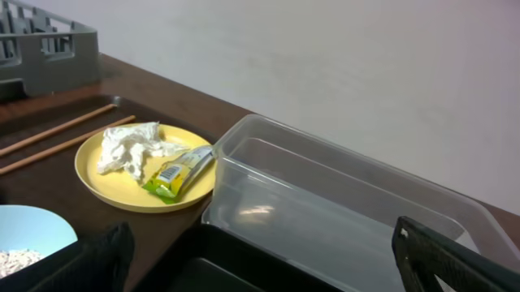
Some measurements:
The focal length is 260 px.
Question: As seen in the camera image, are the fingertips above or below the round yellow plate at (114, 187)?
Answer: Below.

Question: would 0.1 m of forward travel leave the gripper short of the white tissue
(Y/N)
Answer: Y.

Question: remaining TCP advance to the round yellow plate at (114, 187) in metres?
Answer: Approx. 0.192 m.

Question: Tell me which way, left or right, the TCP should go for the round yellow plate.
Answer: Left.

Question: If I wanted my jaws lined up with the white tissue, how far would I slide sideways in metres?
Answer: Left: 0.175 m.

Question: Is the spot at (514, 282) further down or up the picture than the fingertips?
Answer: Down.

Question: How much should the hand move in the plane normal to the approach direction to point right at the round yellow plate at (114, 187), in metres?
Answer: Left: 0.172 m, then down: 0.106 m.

